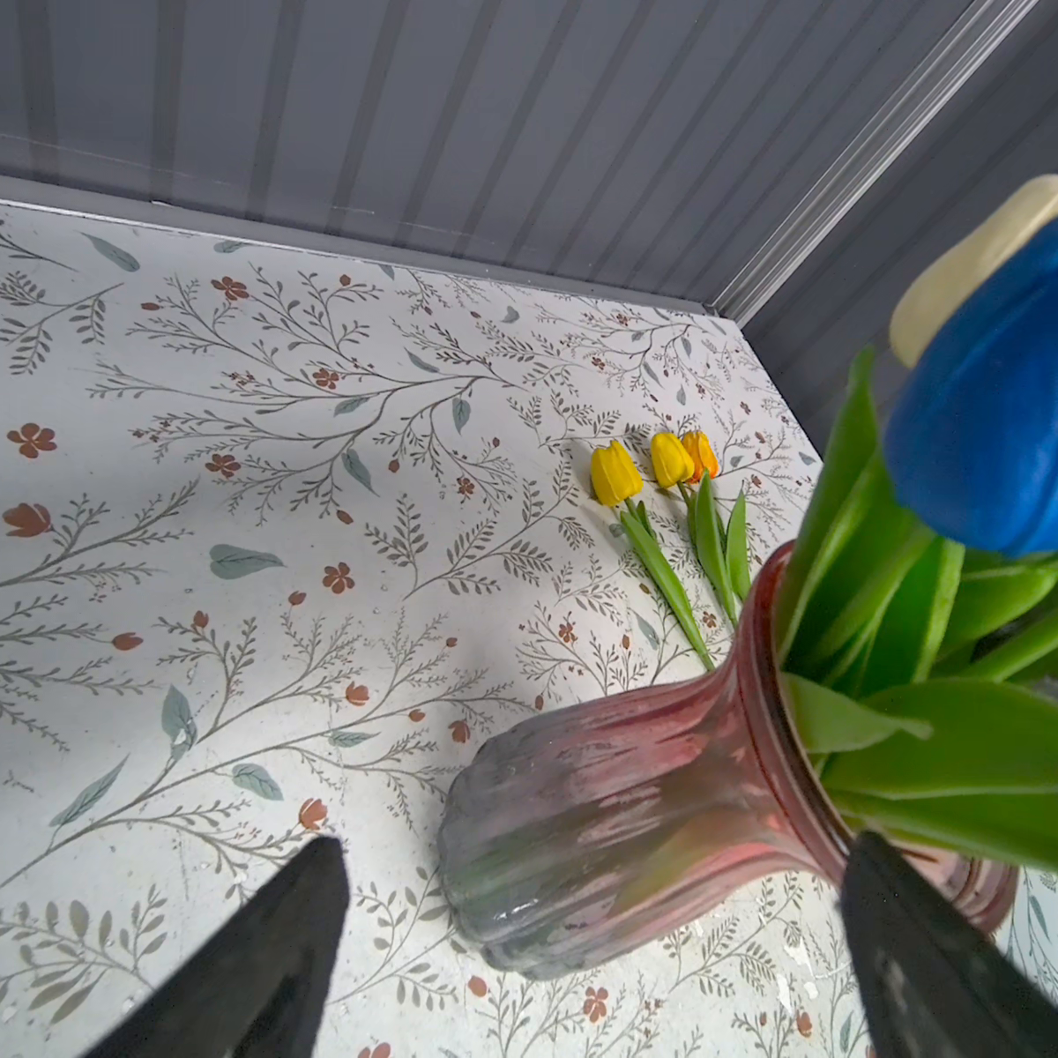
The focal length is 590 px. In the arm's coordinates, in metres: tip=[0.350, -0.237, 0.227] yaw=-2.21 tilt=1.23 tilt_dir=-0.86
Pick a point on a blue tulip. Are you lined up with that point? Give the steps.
Blue tulip: at (1054, 391)
Going straight down, the gripper lands at: (308, 980)
Gap right in the picture ≈ 0.016 m
Gap up in the picture ≈ 0.036 m
Picture right, in the arm's axes = (cos(yaw), sin(yaw)) = (cos(-2.21), sin(-2.21)) = (-0.597, -0.803)
Picture up, in the arm's axes = (-sin(yaw), cos(yaw)) = (0.803, -0.597)
Move = gap right * picture right + gap up * picture up = 0.016 * (-0.597, -0.803) + 0.036 * (0.803, -0.597) = (0.019, -0.034) m
New position = tip + move = (0.350, -0.237) + (0.019, -0.034) = (0.369, -0.271) m
Distance to move = sqrt(0.019^2 + (-0.034)^2) = 0.039 m
Lined up (within 0.02 m)? 0.039 >= 0.02, so no
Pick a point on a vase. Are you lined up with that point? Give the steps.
Vase: at (642, 799)
Going straight down, the gripper lands at: (308, 980)
Gap right in the picture ≈ 0.061 m
Gap up in the picture ≈ 0.037 m
Picture right, in the arm's axes = (cos(yaw), sin(yaw)) = (cos(-2.21), sin(-2.21)) = (-0.597, -0.803)
Picture up, in the arm's axes = (-sin(yaw), cos(yaw)) = (0.803, -0.597)
Move = gap right * picture right + gap up * picture up = 0.061 * (-0.597, -0.803) + 0.037 * (0.803, -0.597) = (-0.007, -0.071) m
New position = tip + move = (0.350, -0.237) + (-0.007, -0.071) = (0.343, -0.308) m
Distance to move = sqrt((-0.007)^2 + (-0.071)^2) = 0.071 m
Lined up (within 0.02 m)? 0.071 >= 0.02, so no
